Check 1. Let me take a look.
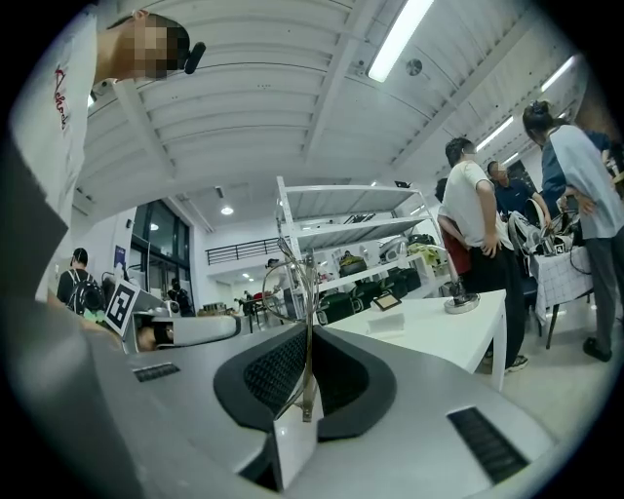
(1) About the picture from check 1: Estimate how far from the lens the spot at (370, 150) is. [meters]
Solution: 2.17
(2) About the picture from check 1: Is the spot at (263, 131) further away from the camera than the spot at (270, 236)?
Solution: No.
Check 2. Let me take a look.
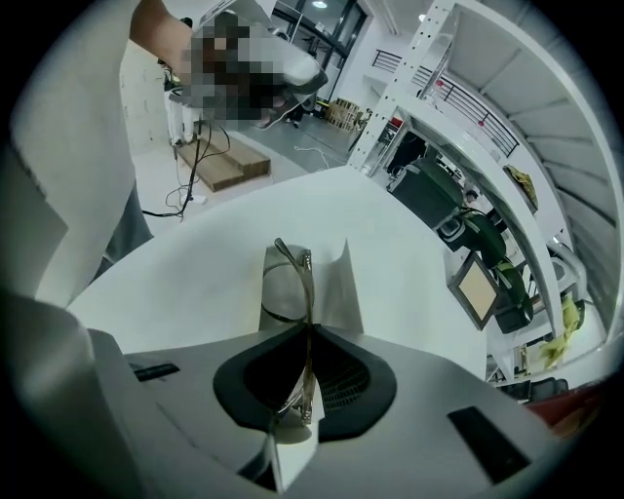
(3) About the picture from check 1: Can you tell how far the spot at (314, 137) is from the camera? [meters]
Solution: 1.56
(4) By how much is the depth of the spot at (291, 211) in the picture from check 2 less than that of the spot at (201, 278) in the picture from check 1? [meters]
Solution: 4.89
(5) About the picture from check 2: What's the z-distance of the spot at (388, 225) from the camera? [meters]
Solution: 0.28
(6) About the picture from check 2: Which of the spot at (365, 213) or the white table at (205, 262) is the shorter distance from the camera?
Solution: white table at (205, 262)
